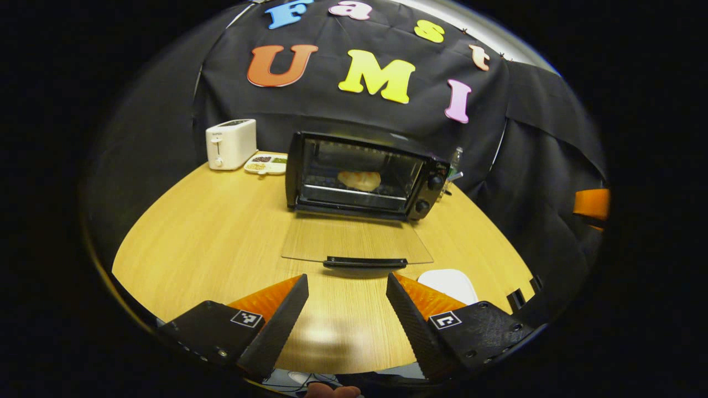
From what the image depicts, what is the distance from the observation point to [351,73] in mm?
556

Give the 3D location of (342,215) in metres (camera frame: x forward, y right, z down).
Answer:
(0.381, -0.023, 0.031)

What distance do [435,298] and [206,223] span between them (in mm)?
388

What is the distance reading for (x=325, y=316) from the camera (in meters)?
0.190

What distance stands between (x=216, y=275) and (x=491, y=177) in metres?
1.284

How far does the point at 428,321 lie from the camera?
2.68 inches

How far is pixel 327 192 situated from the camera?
366 mm

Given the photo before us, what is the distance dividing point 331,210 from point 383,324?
0.869 ft

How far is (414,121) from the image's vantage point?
2.282ft

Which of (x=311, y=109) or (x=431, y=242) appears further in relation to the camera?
(x=311, y=109)

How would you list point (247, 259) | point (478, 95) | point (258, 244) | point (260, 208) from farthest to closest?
point (478, 95)
point (260, 208)
point (258, 244)
point (247, 259)

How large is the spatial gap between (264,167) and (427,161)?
0.446 m

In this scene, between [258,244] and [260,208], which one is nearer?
[258,244]

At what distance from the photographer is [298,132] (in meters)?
0.270

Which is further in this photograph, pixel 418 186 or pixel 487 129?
pixel 487 129

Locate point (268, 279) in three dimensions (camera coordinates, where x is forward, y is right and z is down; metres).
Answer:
(0.218, -0.126, 0.130)

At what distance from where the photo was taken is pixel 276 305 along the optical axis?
0.088 m

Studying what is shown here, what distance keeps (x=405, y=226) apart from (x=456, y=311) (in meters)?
0.336

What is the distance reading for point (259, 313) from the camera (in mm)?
76

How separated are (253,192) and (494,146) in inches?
48.14

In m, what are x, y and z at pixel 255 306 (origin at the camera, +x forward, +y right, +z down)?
(0.082, -0.063, 0.076)

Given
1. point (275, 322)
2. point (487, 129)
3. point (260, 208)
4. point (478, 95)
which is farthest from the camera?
point (487, 129)

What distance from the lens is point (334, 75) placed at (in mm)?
550
